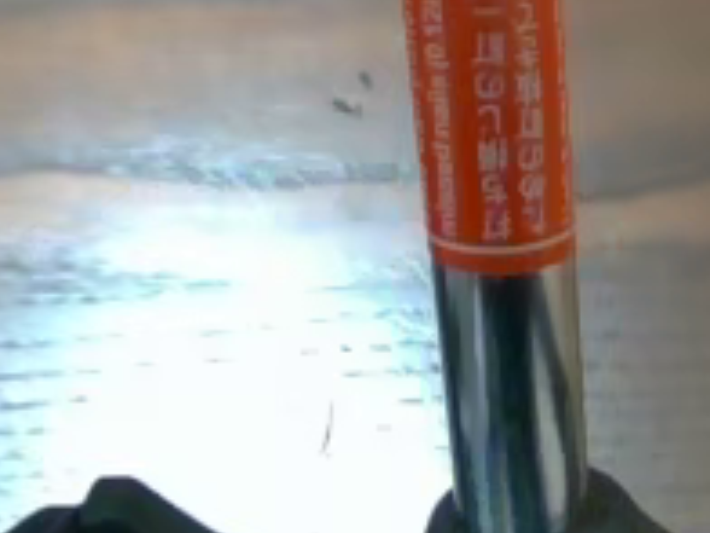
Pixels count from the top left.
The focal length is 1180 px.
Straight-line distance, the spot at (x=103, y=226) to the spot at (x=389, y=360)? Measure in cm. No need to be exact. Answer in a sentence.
distance from the spot at (x=103, y=226) to the spot at (x=389, y=360) is roughly 5 cm

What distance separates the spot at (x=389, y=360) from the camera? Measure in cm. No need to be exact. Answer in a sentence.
The estimated depth of the spot at (x=389, y=360) from the camera is 20 cm.

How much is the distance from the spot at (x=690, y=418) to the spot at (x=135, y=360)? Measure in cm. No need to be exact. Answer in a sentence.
From the spot at (x=690, y=418) to the spot at (x=135, y=360) it is 9 cm.

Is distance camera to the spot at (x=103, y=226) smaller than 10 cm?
No

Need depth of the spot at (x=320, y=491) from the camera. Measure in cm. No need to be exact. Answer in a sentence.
The camera is separated from the spot at (x=320, y=491) by 21 cm.

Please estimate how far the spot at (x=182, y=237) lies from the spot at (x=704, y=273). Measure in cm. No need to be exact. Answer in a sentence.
A straight line from the spot at (x=182, y=237) to the spot at (x=704, y=273) would be 8 cm long.

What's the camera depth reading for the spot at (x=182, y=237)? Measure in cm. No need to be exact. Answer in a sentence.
Measured from the camera, the spot at (x=182, y=237) is 19 cm away.

